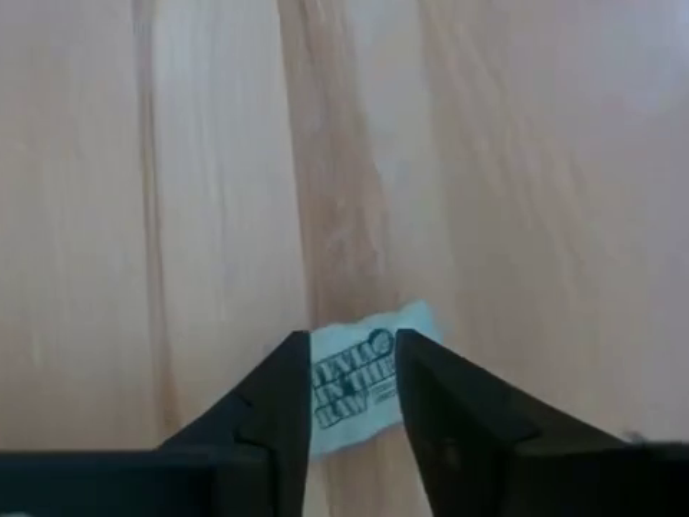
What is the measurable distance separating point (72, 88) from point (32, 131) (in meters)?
0.019

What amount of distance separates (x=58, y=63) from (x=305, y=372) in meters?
0.134

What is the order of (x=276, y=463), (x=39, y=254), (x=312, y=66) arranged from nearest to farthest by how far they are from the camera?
(x=276, y=463) → (x=39, y=254) → (x=312, y=66)

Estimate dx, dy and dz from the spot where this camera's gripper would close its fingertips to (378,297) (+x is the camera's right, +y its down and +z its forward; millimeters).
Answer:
(9, -8, 38)

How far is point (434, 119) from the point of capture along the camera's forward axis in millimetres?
160

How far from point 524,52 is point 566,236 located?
0.217 ft

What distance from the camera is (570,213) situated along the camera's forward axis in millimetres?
162

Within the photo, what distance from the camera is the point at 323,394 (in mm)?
138

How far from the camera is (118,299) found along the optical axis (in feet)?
0.446

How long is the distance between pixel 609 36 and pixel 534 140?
50 mm

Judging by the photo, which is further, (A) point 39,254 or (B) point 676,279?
(B) point 676,279

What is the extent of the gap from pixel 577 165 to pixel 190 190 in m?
0.130

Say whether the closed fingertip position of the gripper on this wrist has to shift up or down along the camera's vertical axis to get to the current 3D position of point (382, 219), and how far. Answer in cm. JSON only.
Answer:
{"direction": "up", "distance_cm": 3.3}

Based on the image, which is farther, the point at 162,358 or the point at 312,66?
the point at 312,66

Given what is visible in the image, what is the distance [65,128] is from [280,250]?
7.9 centimetres

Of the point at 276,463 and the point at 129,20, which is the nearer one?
the point at 276,463

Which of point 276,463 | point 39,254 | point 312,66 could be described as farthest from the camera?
point 312,66

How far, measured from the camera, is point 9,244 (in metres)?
0.133

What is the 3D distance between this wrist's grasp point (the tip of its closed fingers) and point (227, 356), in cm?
4.7

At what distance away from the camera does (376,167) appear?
15.4cm

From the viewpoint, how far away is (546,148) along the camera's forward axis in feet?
0.538

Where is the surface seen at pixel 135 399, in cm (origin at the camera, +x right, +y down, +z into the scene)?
(-6.2, 4.2, 13.2)

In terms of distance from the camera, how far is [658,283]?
0.533 feet

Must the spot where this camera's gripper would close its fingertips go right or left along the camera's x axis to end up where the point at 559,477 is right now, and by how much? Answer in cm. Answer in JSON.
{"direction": "right", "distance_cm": 2.1}

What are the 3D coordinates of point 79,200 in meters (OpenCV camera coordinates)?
(-0.083, -0.018, 0.138)

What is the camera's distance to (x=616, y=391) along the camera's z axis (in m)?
0.155

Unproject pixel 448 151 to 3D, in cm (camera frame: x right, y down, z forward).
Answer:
(3.4, -3.6, 15.9)
